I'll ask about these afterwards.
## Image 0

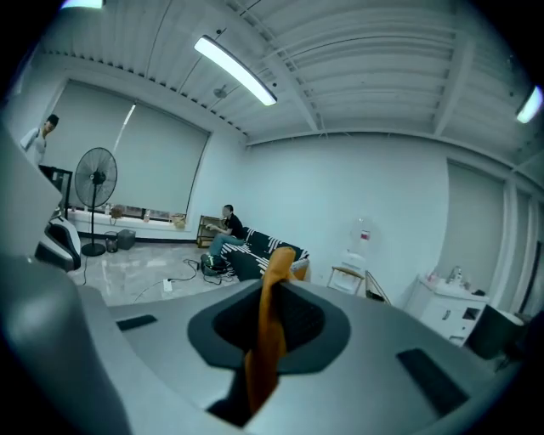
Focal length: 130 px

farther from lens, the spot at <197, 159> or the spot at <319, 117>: The spot at <197, 159>.
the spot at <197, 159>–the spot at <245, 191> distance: 1.31 m.
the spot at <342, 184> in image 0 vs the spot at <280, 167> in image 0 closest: The spot at <342, 184> in image 0.
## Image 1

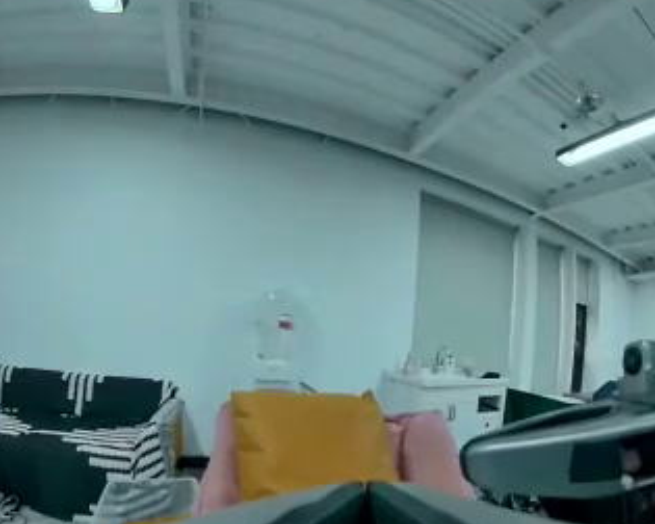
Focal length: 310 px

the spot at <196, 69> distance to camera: 2.12 m.
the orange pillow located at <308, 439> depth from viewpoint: 0.60 m.
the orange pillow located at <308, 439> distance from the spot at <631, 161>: 3.49 m.
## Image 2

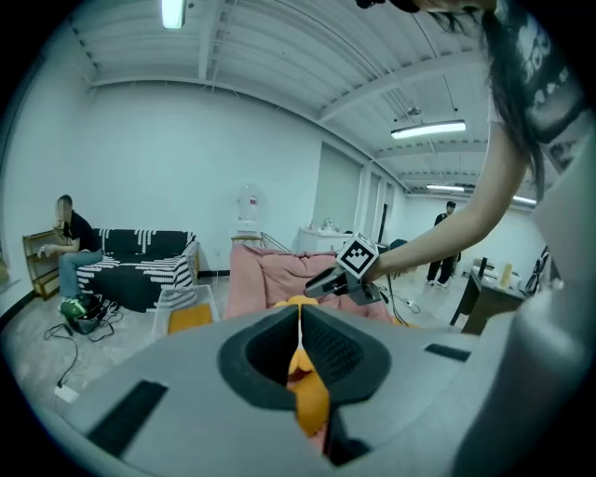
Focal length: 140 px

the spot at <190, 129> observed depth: 1.24 m.
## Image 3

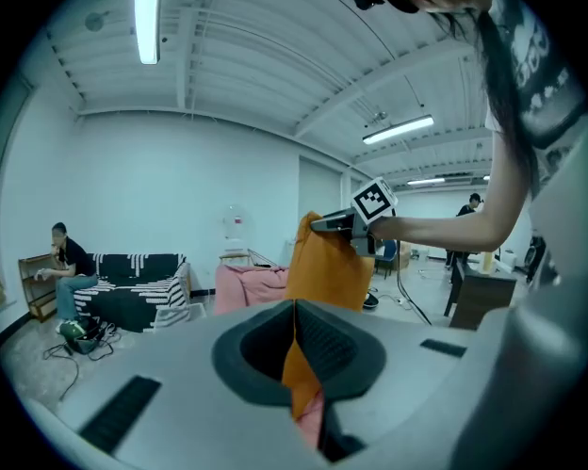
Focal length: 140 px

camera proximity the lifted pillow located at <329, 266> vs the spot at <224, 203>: The lifted pillow located at <329, 266>.
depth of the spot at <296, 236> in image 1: 2.43 m.
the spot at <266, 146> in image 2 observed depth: 1.82 m.
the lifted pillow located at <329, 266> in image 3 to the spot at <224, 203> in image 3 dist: 1.97 m.
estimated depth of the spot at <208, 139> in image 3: 1.65 m.
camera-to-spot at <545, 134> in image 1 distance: 2.26 m.
